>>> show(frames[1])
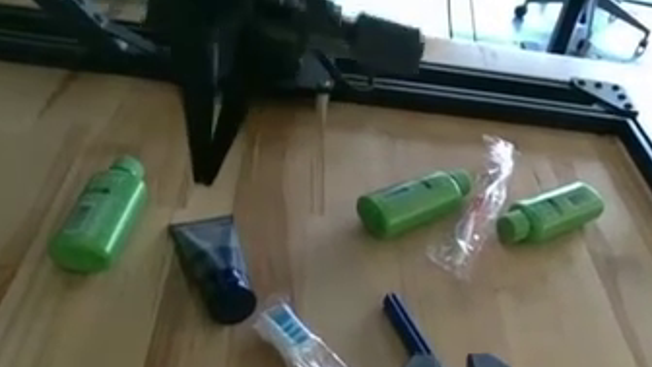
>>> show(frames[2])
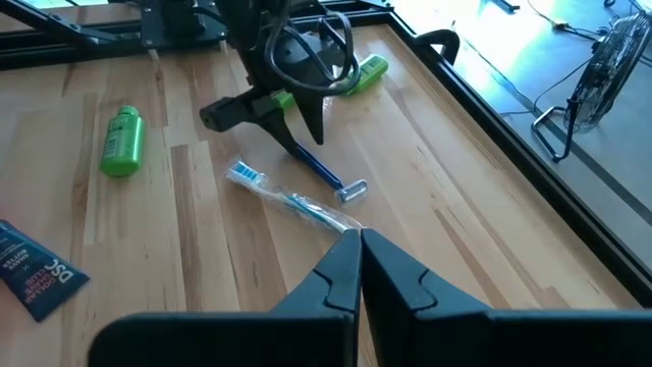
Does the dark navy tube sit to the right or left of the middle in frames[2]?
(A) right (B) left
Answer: B
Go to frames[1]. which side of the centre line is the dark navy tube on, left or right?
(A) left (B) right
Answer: A
